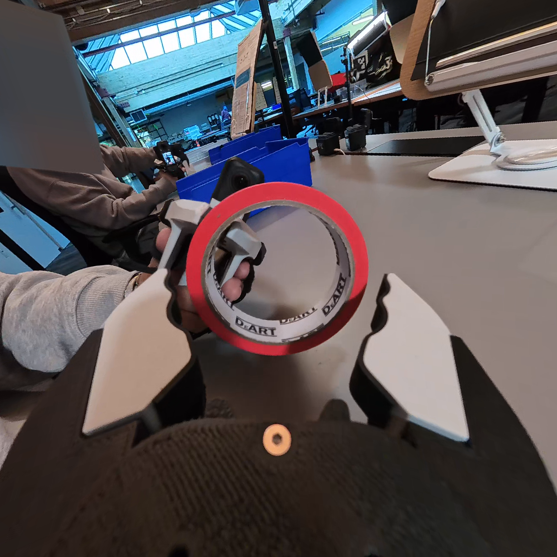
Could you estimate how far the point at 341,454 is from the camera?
49 mm

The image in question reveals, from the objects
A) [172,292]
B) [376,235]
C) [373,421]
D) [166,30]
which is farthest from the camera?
[166,30]

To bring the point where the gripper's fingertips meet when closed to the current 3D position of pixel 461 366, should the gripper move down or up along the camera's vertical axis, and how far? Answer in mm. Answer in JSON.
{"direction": "down", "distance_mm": 34}

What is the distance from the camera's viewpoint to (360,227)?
34.9 cm

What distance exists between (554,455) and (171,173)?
1200mm

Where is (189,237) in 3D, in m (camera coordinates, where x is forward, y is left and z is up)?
(0.175, 0.066, 0.031)

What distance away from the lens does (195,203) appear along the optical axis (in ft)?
0.455

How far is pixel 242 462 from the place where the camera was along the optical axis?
0.154 ft

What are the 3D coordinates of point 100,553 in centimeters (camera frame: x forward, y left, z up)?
(3.6, 2.8, -4.3)

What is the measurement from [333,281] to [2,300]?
0.344 m

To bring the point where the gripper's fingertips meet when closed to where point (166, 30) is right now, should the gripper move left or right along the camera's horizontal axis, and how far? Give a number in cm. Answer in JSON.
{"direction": "left", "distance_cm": 232.6}

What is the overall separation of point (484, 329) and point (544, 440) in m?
0.073

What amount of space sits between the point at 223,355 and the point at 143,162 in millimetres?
1234

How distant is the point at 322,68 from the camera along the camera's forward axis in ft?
7.492

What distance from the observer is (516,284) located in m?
0.197

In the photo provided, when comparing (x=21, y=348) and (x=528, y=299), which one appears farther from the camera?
(x=21, y=348)

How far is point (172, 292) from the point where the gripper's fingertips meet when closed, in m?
0.064

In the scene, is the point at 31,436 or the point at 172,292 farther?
the point at 172,292

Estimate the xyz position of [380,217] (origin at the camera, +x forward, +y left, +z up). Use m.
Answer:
(0.353, -0.154, 0.093)

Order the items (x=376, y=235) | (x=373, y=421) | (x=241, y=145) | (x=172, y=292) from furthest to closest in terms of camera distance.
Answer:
(x=241, y=145) → (x=376, y=235) → (x=172, y=292) → (x=373, y=421)

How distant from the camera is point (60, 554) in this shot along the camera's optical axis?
0.036m

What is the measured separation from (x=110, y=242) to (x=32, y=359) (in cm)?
92.7

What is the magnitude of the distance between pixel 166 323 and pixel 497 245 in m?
0.310

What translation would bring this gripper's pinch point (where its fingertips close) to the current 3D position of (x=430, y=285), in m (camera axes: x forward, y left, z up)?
(0.078, -0.146, -0.014)

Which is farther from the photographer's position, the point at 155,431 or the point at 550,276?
the point at 550,276

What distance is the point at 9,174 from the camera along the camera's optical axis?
31.89 inches

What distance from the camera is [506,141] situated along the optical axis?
413 mm
